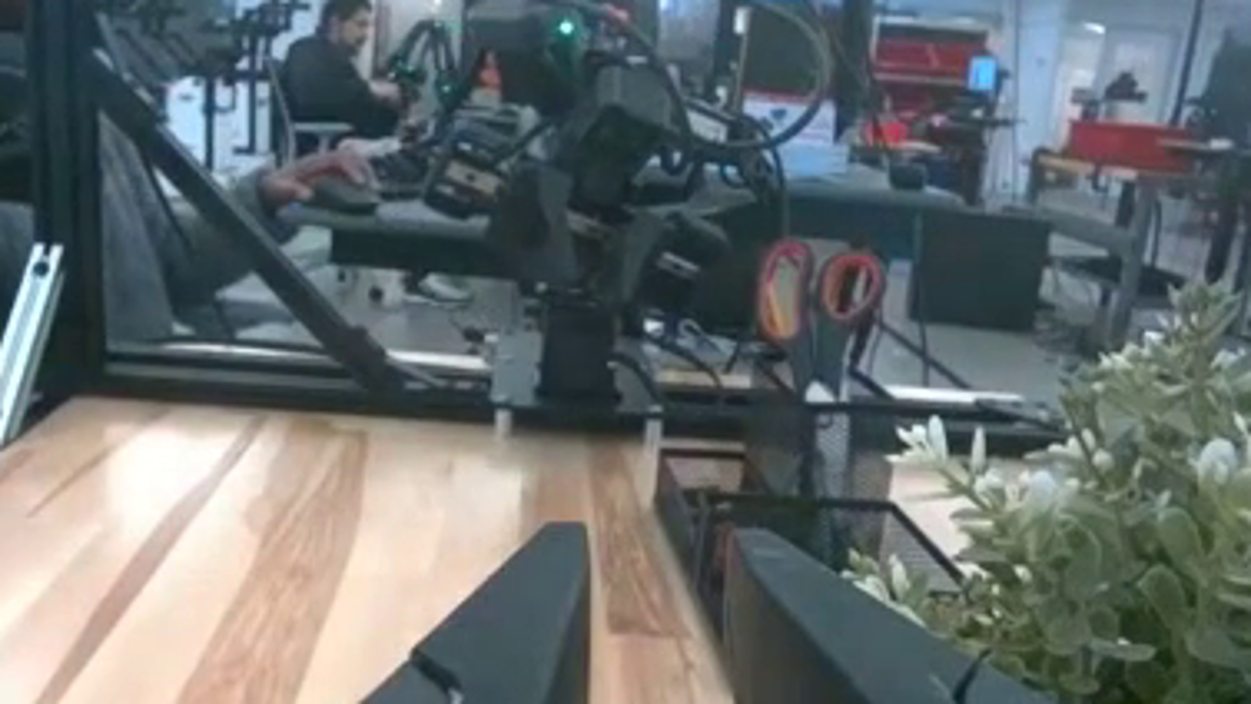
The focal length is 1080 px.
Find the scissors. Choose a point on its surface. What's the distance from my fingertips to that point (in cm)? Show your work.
Where the fingertips would meet: at (662, 565), depth ≈ 10.9 cm
Scissors: at (814, 307), depth ≈ 61.9 cm
Forward = object depth - fingertip depth = 61.9 - 10.9 = 51.0 cm
Right of the fingertips ≈ 13.7 cm
Down from the fingertips ≈ -6.1 cm
Total distance = √(forward² + right² + down²) = √(51.0² + 13.7² + (-6.1)²) = 53.2 cm
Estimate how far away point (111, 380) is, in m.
0.765
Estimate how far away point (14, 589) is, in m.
0.497
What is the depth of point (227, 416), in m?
0.744
